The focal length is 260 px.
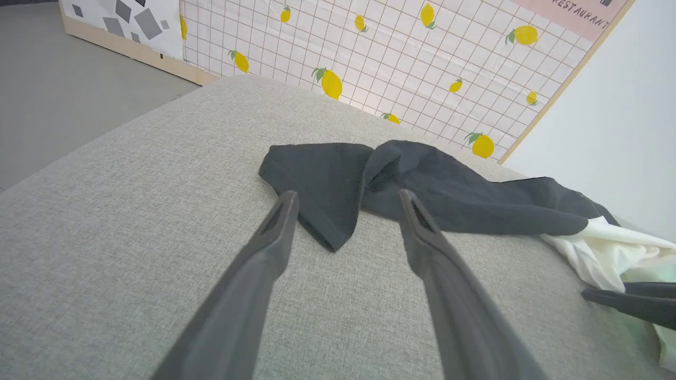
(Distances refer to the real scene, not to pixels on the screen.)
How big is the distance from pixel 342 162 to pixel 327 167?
0.049ft

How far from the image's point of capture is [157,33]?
0.937 metres

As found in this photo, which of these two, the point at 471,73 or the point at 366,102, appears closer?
the point at 471,73

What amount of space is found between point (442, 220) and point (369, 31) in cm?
73.8

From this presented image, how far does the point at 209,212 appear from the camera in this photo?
0.635 feet

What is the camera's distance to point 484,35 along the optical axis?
742 millimetres

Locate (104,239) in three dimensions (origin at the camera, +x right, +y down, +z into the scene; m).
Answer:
(-0.144, 0.037, 0.157)

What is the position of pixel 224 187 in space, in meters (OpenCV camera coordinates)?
(-0.093, 0.006, 0.217)

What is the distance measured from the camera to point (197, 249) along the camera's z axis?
0.170 m

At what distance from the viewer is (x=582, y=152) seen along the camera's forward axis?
103.9cm

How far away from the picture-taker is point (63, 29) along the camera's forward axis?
1042mm

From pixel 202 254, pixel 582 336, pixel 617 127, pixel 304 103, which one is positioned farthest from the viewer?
pixel 617 127

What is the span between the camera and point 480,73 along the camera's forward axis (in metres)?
0.800

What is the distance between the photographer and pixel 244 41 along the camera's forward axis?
0.898 m

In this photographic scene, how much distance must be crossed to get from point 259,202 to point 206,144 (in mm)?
92

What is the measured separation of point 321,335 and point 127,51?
1333 millimetres

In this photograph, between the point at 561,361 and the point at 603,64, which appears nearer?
the point at 561,361

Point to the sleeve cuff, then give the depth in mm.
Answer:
[317,179], 234 mm
